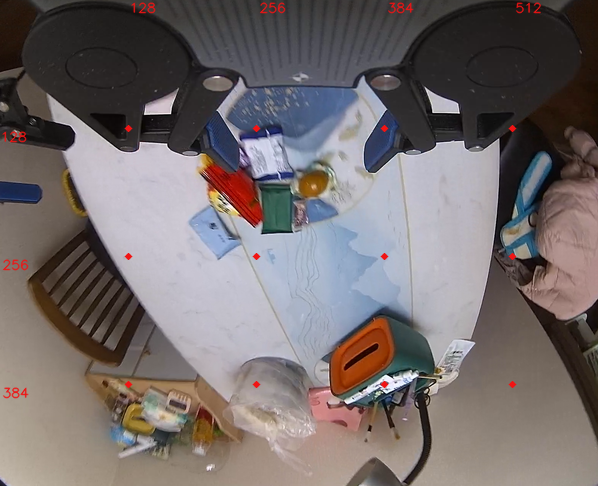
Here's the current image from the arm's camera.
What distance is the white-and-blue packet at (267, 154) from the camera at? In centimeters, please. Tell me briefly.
40.3 cm or so.
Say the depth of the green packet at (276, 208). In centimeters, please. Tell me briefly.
45.8 cm, roughly.
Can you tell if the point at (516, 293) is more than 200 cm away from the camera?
No
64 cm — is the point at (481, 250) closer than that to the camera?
Yes
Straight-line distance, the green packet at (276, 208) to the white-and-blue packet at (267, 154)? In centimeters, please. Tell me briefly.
Looks like 9.3 cm.
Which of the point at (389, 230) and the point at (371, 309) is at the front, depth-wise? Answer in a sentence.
The point at (389, 230) is in front.
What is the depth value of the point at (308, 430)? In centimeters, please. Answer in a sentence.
The camera is 57.4 cm from the point at (308, 430).
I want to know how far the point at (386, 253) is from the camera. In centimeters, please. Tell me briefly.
Close to 50.8 cm.
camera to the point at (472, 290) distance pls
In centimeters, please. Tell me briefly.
Depth: 55.5 cm.
